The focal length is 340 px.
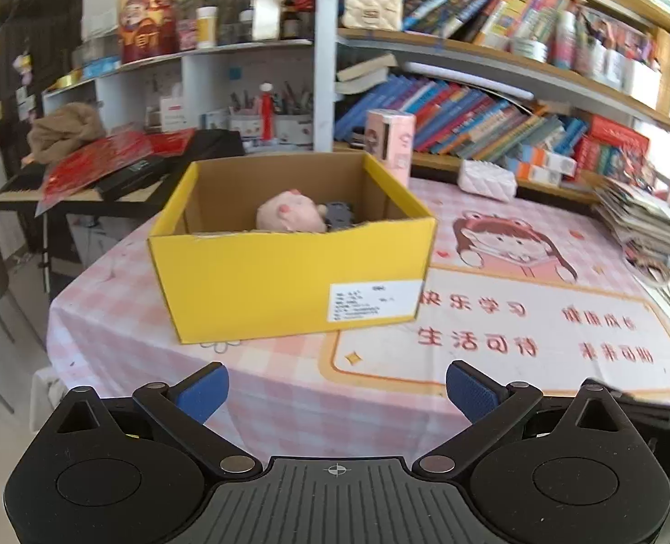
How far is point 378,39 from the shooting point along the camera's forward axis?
0.650 metres

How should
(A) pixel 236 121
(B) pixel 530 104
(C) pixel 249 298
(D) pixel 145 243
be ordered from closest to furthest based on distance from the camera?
1. (C) pixel 249 298
2. (D) pixel 145 243
3. (B) pixel 530 104
4. (A) pixel 236 121

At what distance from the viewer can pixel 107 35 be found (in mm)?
787

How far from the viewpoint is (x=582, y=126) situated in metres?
0.633

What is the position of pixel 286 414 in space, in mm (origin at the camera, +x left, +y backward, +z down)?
(46, -298, 134)

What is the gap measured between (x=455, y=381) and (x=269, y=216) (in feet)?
0.965

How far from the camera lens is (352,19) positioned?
58.1cm

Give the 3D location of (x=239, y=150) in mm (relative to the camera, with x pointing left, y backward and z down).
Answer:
(246, -820, -316)

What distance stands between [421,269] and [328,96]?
1.810ft

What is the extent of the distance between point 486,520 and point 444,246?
1.535 feet

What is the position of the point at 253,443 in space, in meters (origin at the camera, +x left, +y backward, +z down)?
(0.097, -0.357, 0.201)

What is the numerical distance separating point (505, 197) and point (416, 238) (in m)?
0.476

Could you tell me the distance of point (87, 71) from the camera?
805mm

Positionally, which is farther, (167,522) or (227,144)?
(227,144)

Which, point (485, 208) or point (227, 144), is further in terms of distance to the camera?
point (227, 144)

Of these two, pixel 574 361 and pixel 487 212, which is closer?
pixel 574 361

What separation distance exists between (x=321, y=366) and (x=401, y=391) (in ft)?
0.238

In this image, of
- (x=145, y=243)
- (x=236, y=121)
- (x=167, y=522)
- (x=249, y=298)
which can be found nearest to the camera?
(x=167, y=522)

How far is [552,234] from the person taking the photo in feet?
1.816

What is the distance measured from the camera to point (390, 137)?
1.688ft

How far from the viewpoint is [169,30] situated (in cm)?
72.0

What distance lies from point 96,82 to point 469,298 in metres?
1.242

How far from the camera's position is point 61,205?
2.036 feet
